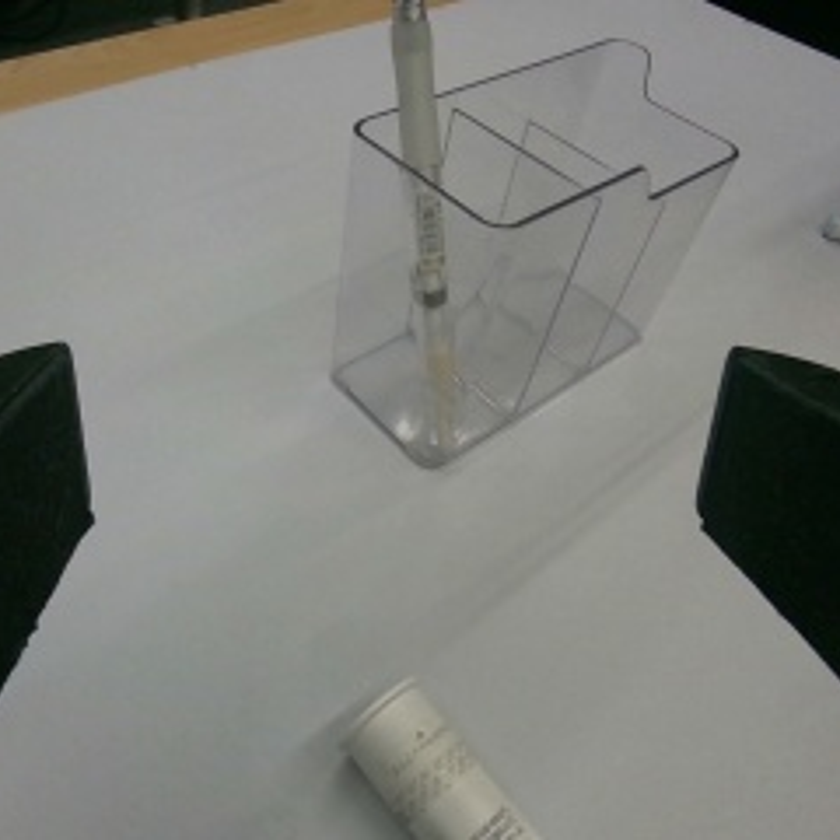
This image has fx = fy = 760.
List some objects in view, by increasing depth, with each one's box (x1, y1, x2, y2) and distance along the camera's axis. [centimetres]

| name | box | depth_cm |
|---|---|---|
| white cylindrical tube | [346, 682, 539, 840] | 18.3 |
| clear plastic pen holder | [332, 42, 735, 466] | 20.2 |
| clear pen | [392, 0, 458, 452] | 22.4 |

